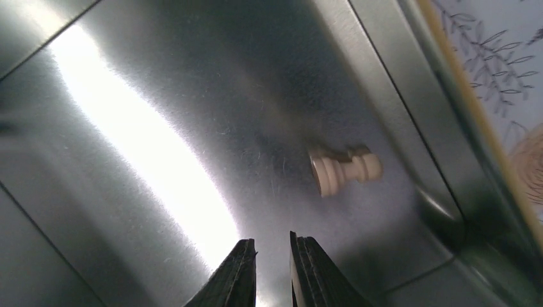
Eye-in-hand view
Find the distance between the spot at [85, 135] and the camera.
12.9 centimeters

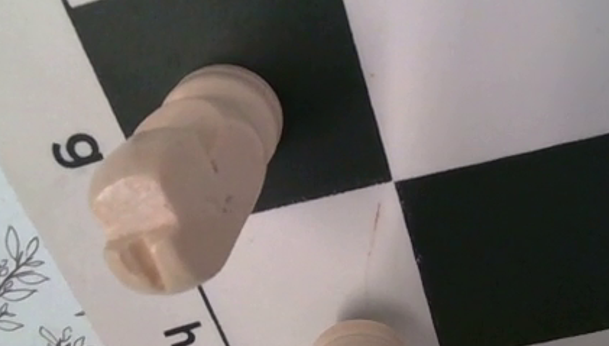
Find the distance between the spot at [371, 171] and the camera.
9.6 centimeters

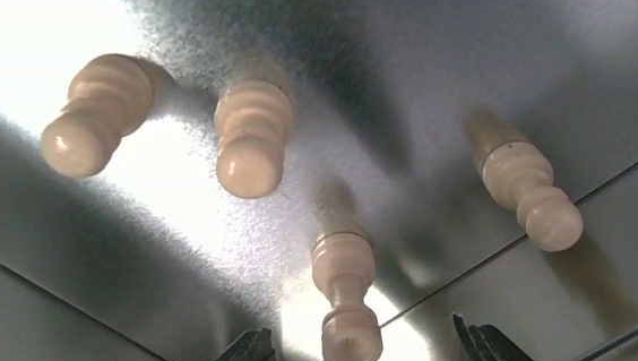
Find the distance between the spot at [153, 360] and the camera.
14.7 centimeters

